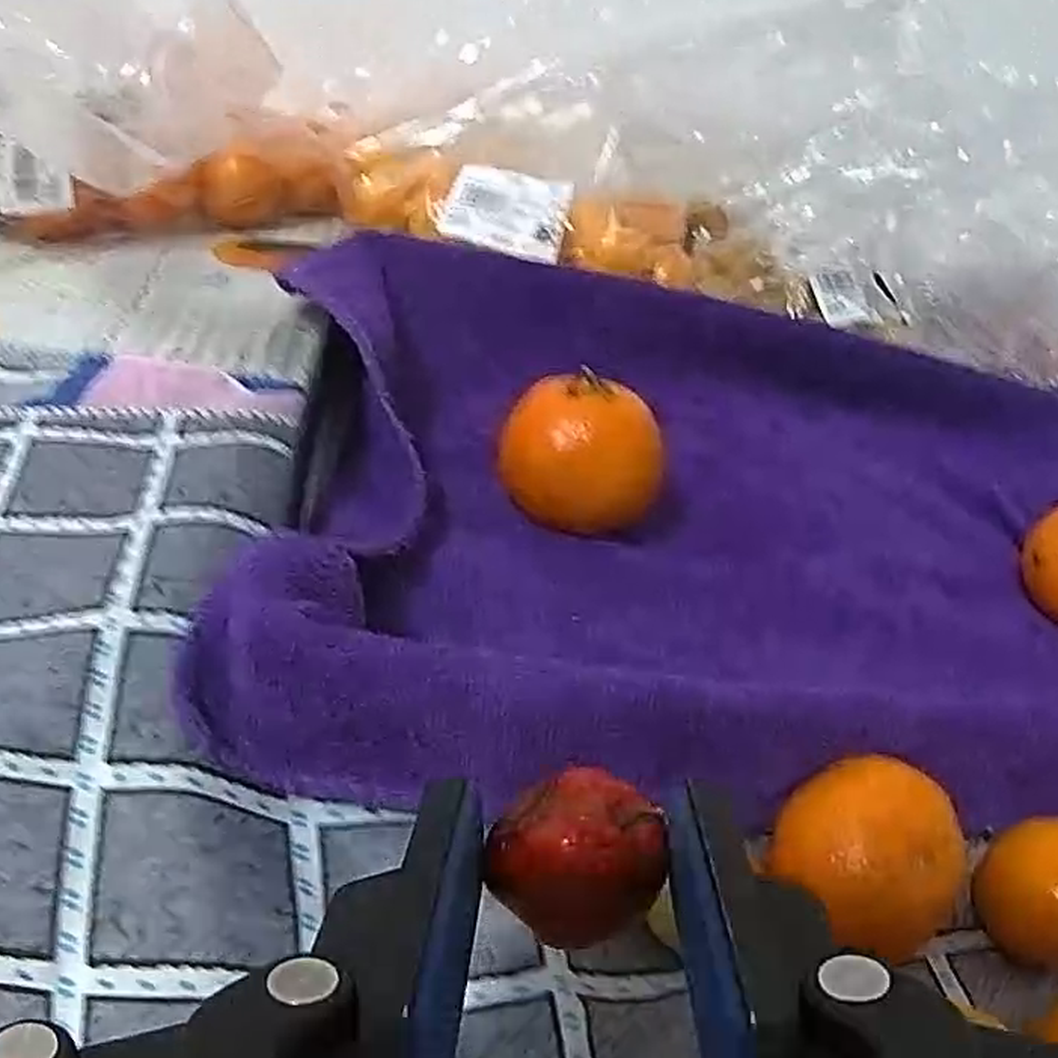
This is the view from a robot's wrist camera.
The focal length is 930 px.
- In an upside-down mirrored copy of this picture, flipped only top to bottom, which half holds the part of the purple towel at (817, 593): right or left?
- right
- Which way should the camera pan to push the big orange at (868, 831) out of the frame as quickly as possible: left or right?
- left
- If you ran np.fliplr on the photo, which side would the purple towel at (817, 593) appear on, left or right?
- left
